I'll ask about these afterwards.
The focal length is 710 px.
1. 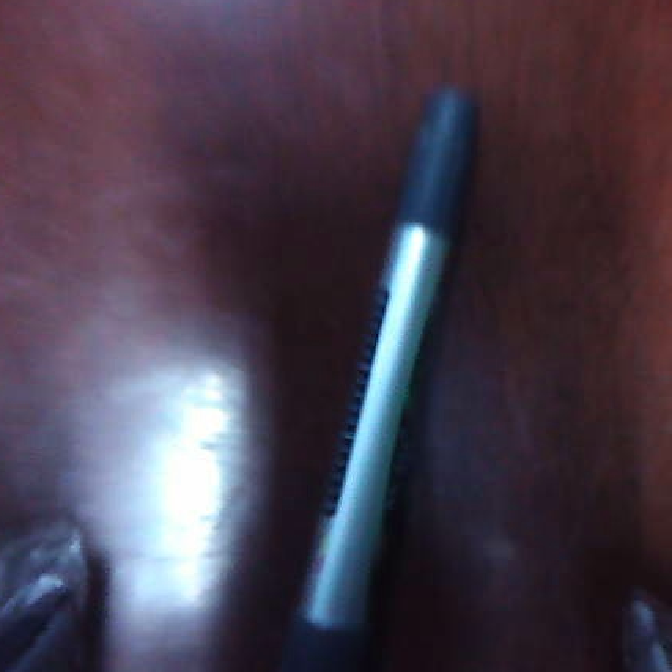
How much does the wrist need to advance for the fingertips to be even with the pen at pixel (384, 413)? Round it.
0.02 meters
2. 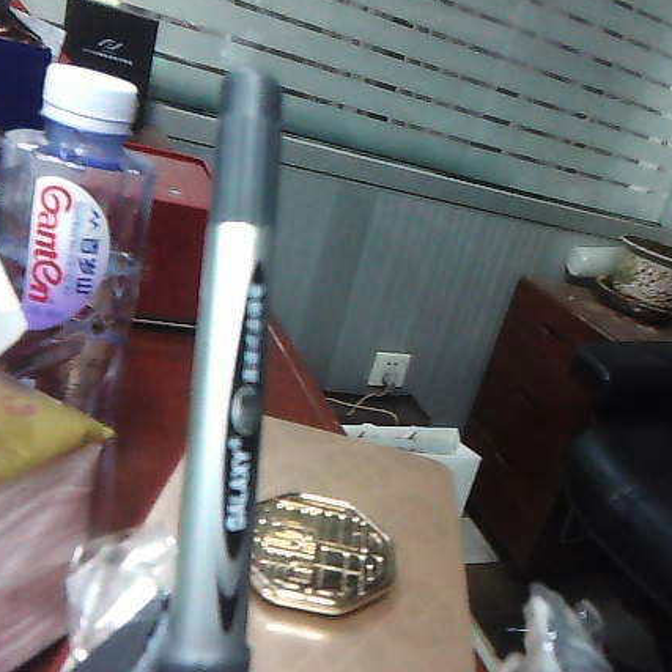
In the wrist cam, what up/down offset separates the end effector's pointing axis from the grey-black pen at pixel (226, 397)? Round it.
up 0.03 meters
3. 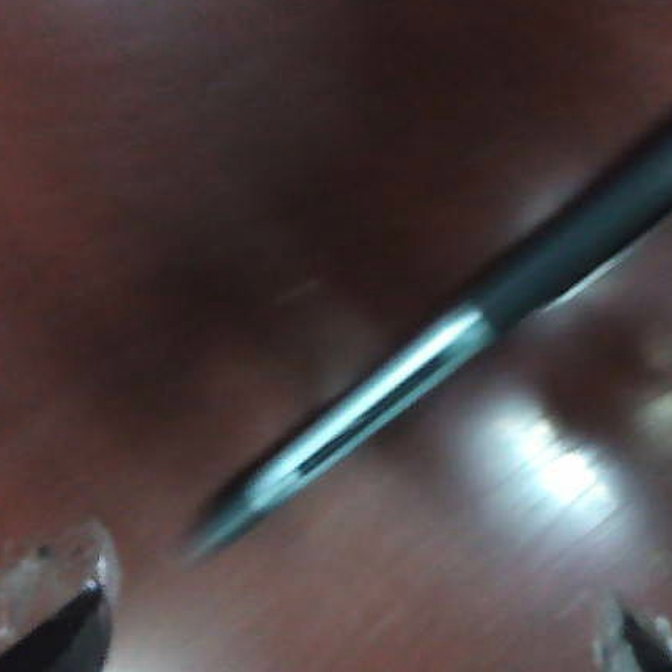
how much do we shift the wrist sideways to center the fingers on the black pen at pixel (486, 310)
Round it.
right 0.02 meters
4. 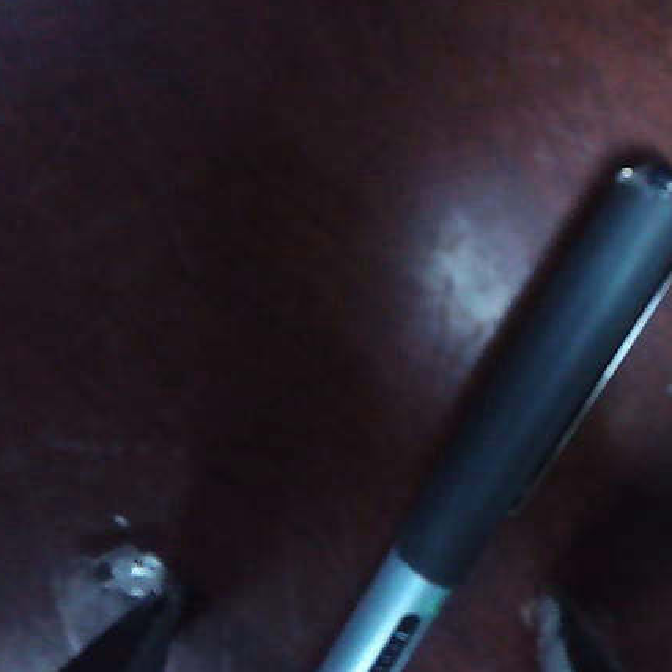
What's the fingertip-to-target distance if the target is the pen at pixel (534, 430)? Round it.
0.04 meters
